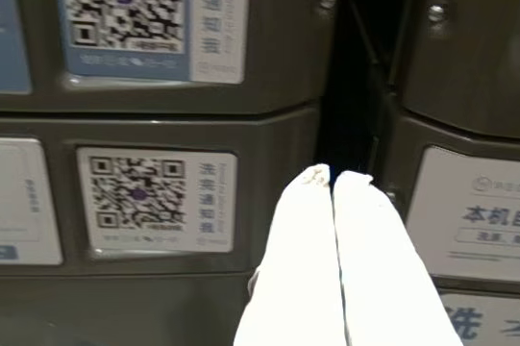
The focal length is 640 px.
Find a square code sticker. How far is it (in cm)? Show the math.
Pixel: (160, 194)
Endpoints: (82, 198), (233, 203)
Size in pixels = √((233 − 82)² + (203 − 198)²) = 151 px
True size ≈ 10.0 cm
Distance from the camera = focal length × true size / size in pixels = 640 × 10.0 / 151 = 42.4 cm
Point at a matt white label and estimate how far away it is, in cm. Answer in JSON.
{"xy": [514, 220], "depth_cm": 44.2}
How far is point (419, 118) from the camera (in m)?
0.415
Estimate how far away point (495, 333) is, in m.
0.518
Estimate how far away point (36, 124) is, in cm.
37.9
